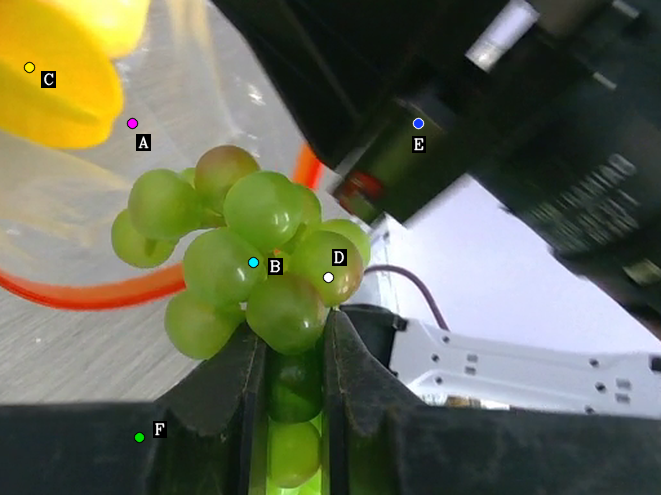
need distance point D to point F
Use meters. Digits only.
0.090

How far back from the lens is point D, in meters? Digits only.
0.124

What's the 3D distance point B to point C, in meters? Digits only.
0.186

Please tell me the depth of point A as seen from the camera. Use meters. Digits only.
0.364

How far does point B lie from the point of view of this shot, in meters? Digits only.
0.123

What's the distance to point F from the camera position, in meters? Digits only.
0.035

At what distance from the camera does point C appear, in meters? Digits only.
0.230

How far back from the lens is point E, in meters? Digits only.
0.108

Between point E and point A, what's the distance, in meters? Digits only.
0.311

